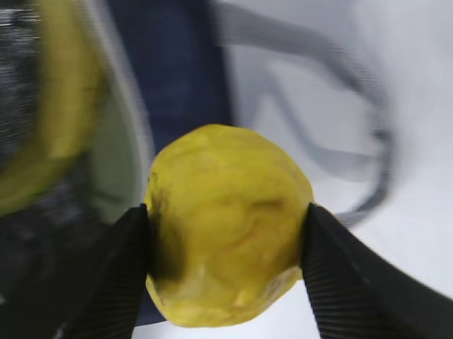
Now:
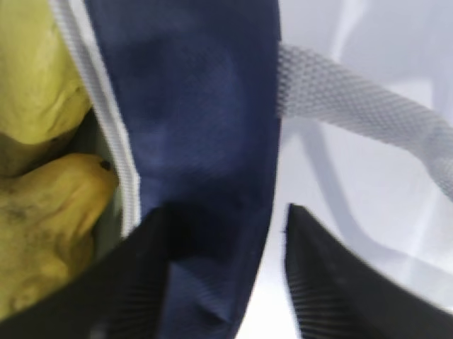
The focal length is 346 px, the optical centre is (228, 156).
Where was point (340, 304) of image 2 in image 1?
on the gripper
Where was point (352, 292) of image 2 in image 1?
on the gripper
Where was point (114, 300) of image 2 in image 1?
on the gripper
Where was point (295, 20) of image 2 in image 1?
out of view
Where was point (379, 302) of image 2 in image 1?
on the gripper
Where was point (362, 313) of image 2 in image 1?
on the gripper
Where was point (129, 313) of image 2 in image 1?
on the gripper
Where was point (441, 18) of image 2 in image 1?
out of view
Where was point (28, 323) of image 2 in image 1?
on the gripper
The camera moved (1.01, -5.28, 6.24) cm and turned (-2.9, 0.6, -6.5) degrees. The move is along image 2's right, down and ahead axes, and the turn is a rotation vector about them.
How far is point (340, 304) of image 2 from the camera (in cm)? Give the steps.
Same point in image 1: it moves with the camera, so can't triangulate
Estimated depth ~ 8.4 cm
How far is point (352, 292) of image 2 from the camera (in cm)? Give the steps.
Same point in image 1: it moves with the camera, so can't triangulate
Estimated depth ~ 7.7 cm
